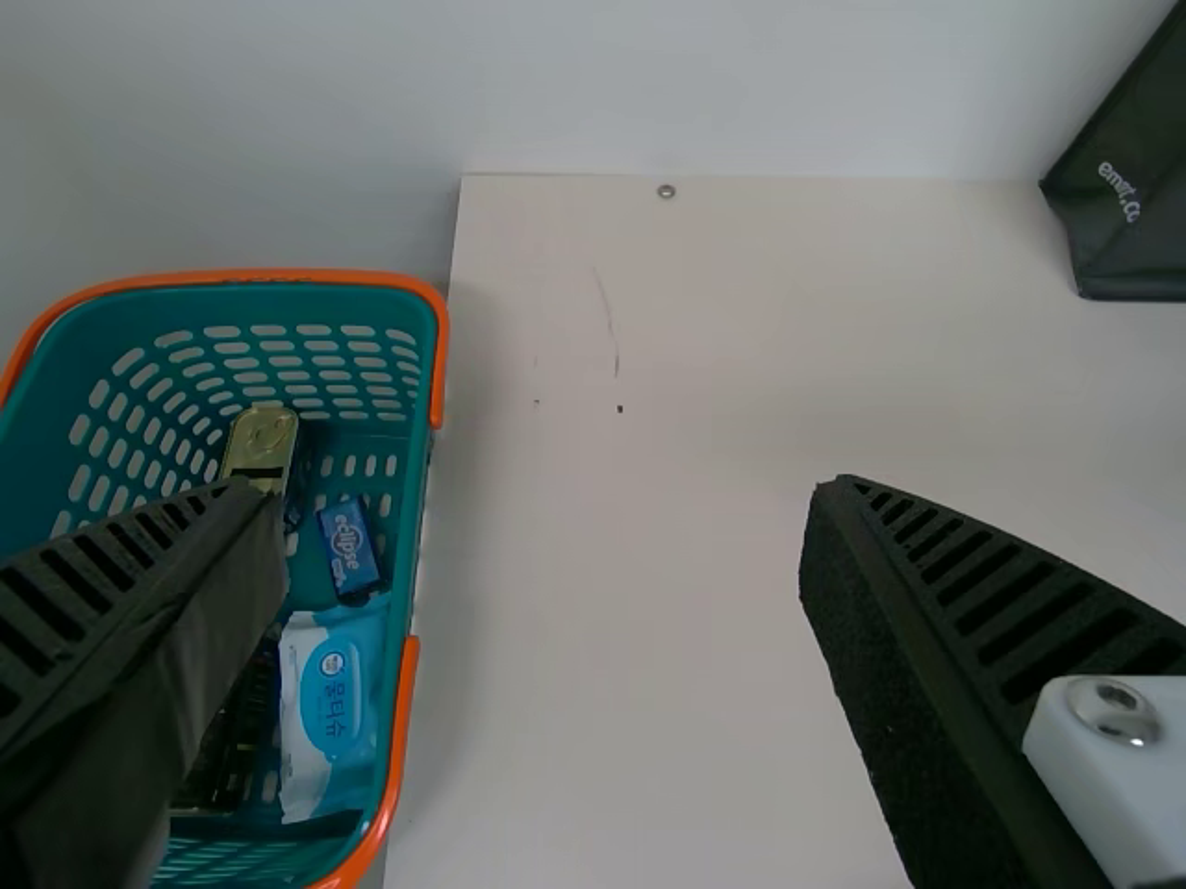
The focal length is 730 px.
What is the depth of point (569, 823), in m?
0.388
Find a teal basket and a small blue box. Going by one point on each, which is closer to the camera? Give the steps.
Teal basket: pixel (125, 399), depth ≈ 51.4 cm
Small blue box: pixel (343, 519), depth ≈ 58.3 cm
Compare the depths: 51.4 < 58.3
Answer: teal basket
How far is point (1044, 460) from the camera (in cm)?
48.8
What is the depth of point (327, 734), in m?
0.481
